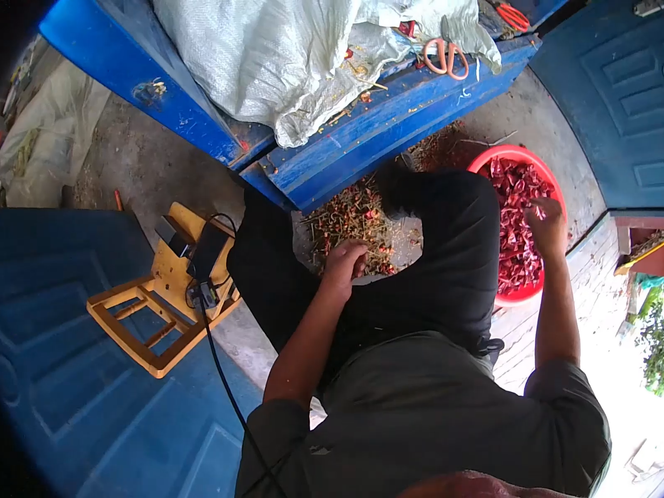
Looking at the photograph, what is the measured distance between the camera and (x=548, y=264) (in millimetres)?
332

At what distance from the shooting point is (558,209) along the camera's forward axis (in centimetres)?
34.7

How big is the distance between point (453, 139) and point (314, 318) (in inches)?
37.18

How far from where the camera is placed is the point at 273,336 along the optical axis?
483 mm

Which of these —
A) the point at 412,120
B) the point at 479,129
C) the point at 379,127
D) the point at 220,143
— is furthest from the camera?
the point at 479,129

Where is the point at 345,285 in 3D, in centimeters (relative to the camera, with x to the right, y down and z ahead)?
(2.5, 6.8, 47.2)

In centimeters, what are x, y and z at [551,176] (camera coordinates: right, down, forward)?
(95.7, -32.5, 77.9)

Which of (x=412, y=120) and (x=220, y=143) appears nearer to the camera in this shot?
(x=220, y=143)

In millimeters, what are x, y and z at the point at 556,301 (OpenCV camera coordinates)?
(386, 95, 307)

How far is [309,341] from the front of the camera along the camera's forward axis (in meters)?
0.438

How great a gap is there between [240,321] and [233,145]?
0.857 m

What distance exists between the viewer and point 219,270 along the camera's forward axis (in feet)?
2.134

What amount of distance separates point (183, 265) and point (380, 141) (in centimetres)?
63.0

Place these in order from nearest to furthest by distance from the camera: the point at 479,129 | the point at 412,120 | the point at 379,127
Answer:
the point at 379,127 < the point at 412,120 < the point at 479,129

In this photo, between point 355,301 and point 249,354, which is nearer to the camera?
point 355,301

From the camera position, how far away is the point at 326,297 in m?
0.454

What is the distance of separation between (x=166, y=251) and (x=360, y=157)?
611 millimetres

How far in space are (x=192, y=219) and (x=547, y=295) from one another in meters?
0.859

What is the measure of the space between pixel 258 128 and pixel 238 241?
31.1 centimetres

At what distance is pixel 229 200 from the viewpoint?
3.348 feet

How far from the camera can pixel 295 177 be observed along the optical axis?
1.448 ft

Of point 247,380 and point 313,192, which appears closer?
point 313,192

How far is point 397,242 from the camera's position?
0.968 metres
